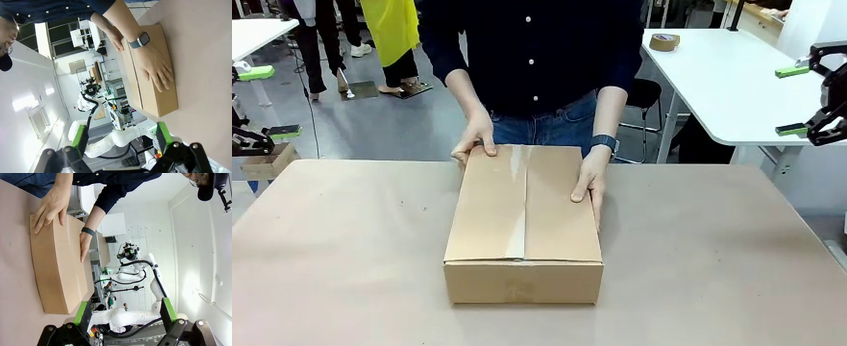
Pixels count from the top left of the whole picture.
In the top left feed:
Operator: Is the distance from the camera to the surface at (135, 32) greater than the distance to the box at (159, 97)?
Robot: no
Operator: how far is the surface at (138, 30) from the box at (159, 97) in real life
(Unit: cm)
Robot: 25.3 cm
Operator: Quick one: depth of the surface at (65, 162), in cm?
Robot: 9.2 cm
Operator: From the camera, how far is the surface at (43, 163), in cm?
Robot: 7.8 cm
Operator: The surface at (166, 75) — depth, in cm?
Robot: 44.4 cm
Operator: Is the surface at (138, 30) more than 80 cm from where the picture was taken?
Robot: no
